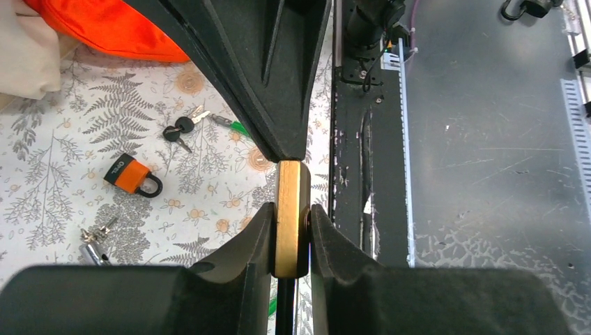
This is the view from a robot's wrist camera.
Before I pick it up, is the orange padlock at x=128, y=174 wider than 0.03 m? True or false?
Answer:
True
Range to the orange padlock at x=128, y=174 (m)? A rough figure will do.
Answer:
0.41 m
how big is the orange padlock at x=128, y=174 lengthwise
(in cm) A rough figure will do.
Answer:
7 cm
